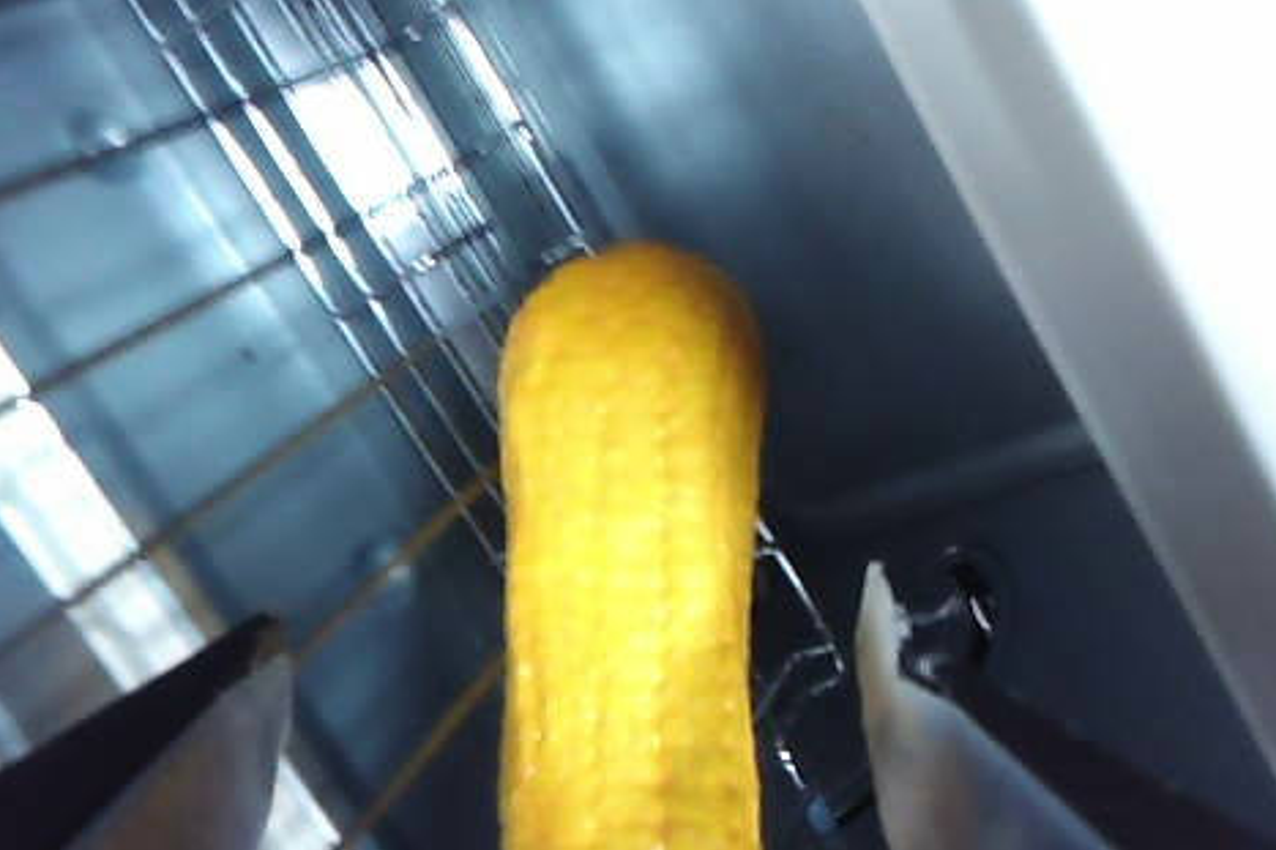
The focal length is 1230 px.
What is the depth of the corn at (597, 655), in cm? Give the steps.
Real size ~ 2.9 cm
Edge pixels: (506, 655), (750, 655)
Size in the image = 750 - 506 = 244 px
Depth = focal length * real size / size in the image = 1230 * 2.9 / 244 = 14.6 cm
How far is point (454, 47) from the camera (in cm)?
31.3
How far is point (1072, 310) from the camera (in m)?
0.10
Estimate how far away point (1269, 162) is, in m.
0.09
